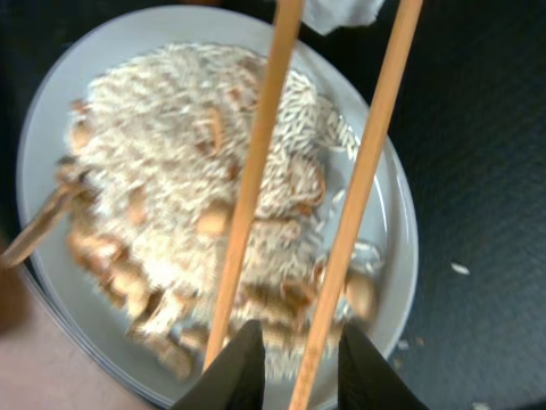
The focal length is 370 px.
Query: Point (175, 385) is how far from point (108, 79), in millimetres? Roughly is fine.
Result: 157
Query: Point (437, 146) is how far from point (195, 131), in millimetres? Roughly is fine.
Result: 100
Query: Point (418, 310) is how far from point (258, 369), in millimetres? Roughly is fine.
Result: 96
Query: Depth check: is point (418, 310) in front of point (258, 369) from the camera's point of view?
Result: nope
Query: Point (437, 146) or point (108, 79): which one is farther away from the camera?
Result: point (108, 79)
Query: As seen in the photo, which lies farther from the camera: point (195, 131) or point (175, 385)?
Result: point (175, 385)
